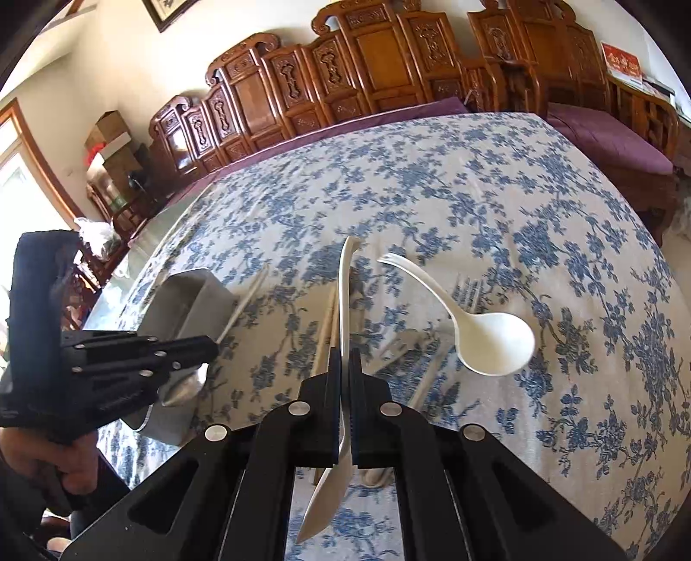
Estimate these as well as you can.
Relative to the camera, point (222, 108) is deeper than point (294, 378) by 941 millimetres.
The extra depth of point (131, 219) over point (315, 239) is 1042 millimetres.
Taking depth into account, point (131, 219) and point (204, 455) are 2042 millimetres apart.
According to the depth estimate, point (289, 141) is 1166 millimetres from the camera.
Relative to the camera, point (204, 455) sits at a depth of 56 millimetres.
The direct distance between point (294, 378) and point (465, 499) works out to 188 millimetres.
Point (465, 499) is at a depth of 50 millimetres.
